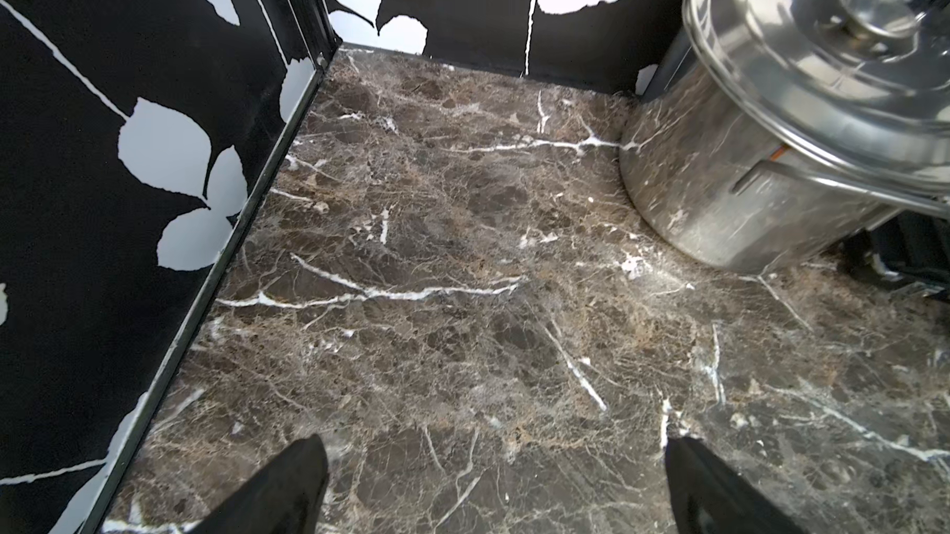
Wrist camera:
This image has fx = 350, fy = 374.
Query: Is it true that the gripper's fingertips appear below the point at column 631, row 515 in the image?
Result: No.
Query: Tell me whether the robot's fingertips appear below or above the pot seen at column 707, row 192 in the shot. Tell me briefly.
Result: The robot's fingertips appear below the pot seen at column 707, row 192 in the shot.
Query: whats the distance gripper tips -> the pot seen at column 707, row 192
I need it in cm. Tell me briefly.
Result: 31.3 centimetres away.
